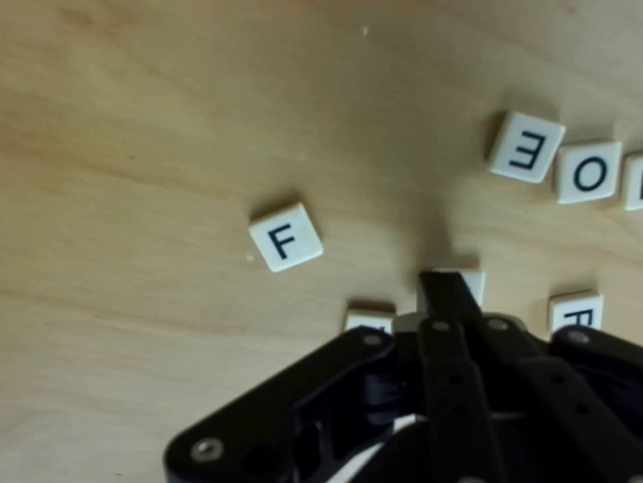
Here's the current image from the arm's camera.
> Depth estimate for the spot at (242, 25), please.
Around 5.2 inches.
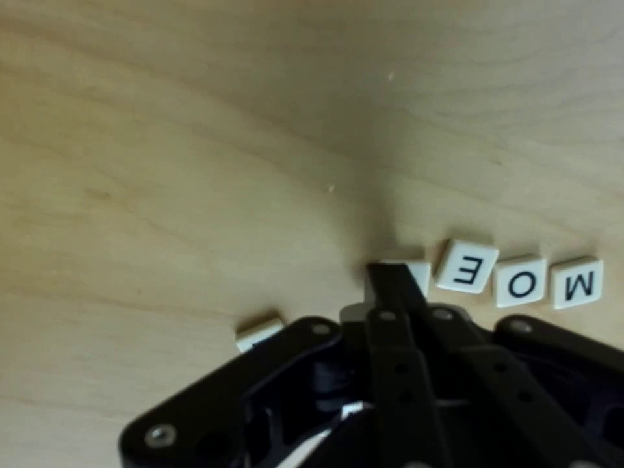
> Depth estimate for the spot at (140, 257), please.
Around 6.3 inches.
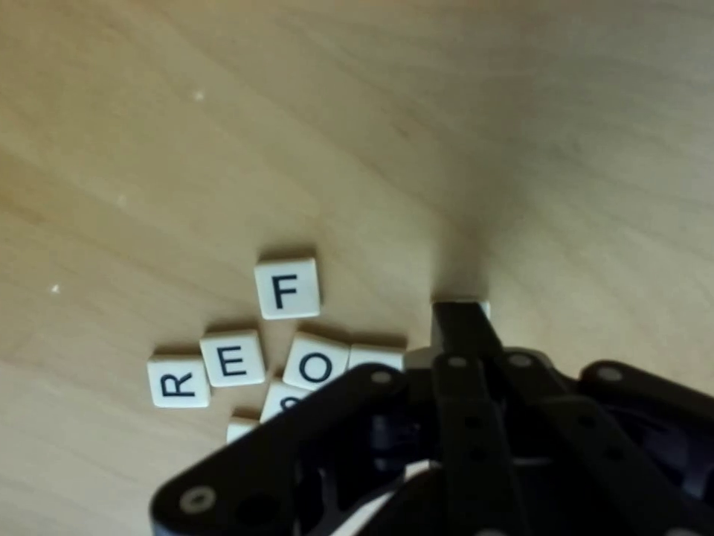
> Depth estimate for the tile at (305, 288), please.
Around 6.7 inches.
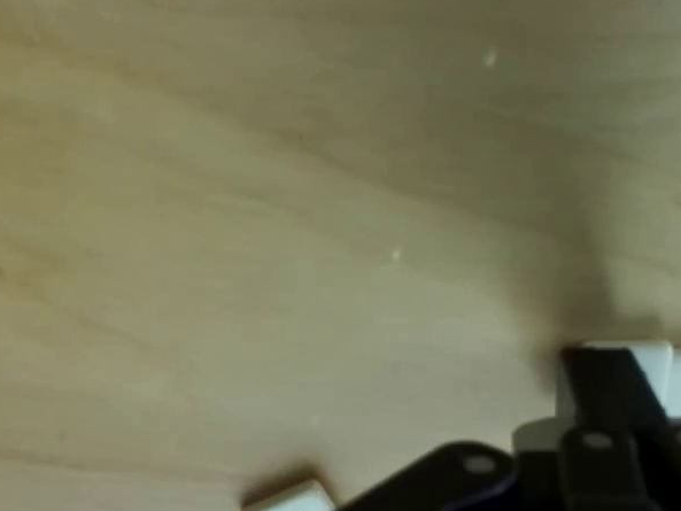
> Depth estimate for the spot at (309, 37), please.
Around 5.7 inches.
